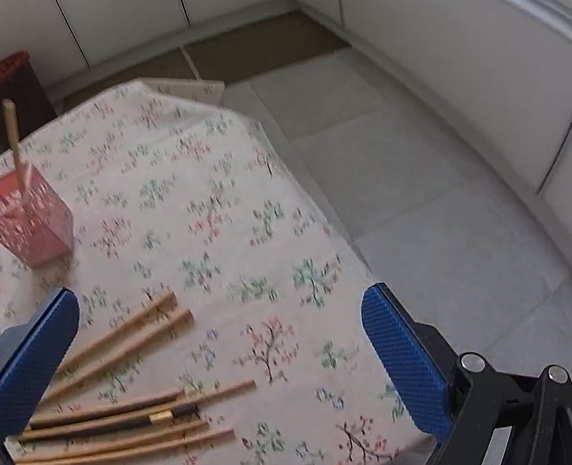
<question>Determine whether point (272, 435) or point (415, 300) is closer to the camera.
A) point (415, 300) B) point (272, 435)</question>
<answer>B) point (272, 435)</answer>
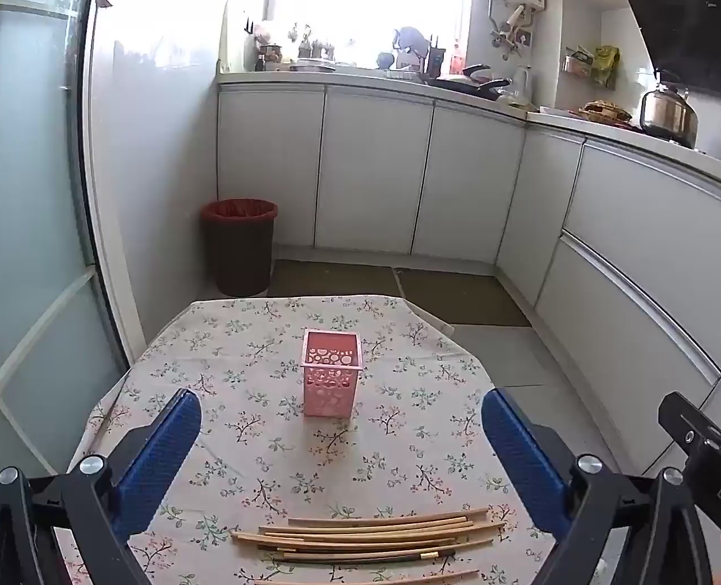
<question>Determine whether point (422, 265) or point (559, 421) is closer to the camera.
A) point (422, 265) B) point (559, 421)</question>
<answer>B) point (559, 421)</answer>
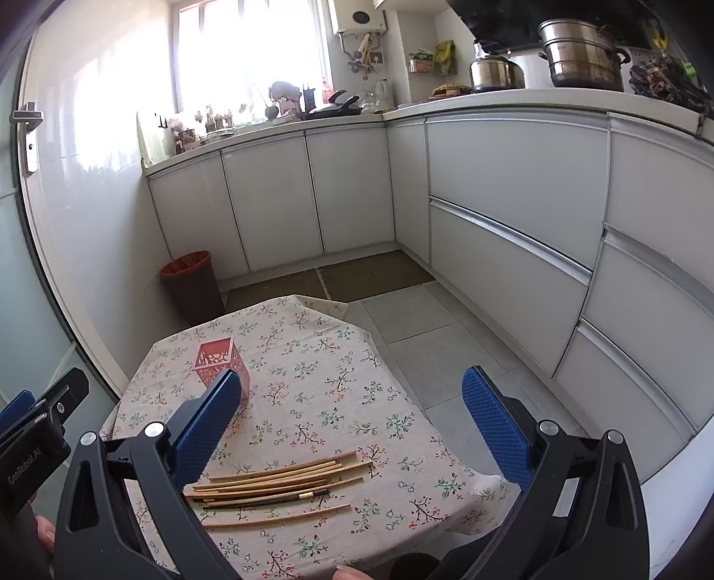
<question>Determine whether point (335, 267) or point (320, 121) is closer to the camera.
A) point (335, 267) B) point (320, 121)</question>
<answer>B) point (320, 121)</answer>
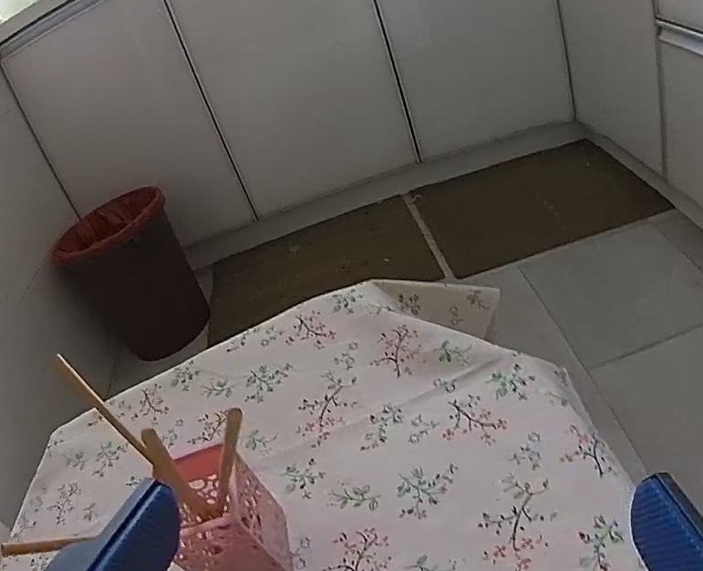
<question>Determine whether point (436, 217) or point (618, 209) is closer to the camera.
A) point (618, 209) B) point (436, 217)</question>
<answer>A) point (618, 209)</answer>
